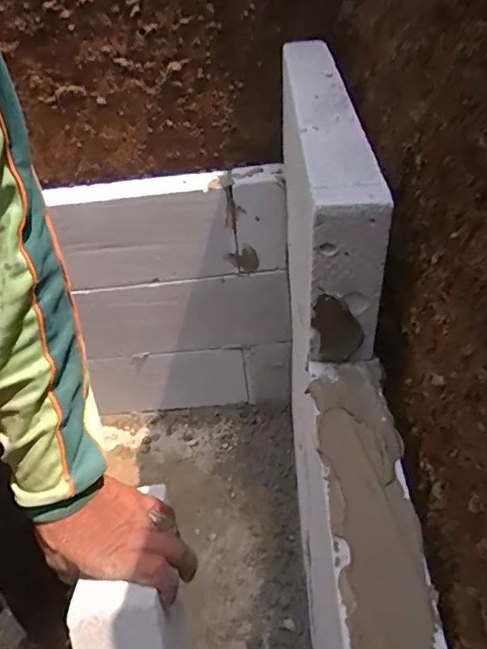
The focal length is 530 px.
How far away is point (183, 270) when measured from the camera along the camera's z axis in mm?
1102

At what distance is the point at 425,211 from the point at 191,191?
0.565 meters

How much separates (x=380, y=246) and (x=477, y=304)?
14.3 centimetres

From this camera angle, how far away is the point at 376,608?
1.323ft

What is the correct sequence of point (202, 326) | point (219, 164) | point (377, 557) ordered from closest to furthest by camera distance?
point (377, 557)
point (219, 164)
point (202, 326)

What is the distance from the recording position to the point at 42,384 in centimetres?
41.5

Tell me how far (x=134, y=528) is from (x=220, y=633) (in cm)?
61.0

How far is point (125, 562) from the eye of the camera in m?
0.460

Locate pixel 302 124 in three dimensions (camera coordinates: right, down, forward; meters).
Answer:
(0.070, -0.239, 0.637)

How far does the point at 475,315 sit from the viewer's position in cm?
39.4

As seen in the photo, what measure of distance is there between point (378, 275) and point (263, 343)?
0.688m

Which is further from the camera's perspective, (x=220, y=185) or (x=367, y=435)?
(x=220, y=185)

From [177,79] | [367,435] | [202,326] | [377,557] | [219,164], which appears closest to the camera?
[377,557]

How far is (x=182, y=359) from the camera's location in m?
1.251

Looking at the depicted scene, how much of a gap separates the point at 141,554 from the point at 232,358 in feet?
2.603

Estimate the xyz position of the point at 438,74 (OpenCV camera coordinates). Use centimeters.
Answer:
(17.4, -22.4, 47.9)

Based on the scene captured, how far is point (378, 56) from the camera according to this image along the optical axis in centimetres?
72.4

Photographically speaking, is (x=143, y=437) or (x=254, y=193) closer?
(x=254, y=193)

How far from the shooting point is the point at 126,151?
1022mm

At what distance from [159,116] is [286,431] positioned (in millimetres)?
737

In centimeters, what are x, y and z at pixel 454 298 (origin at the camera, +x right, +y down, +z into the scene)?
(17.5, -2.1, 44.3)

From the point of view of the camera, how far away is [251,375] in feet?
4.182

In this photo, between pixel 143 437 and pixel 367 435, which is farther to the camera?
pixel 143 437
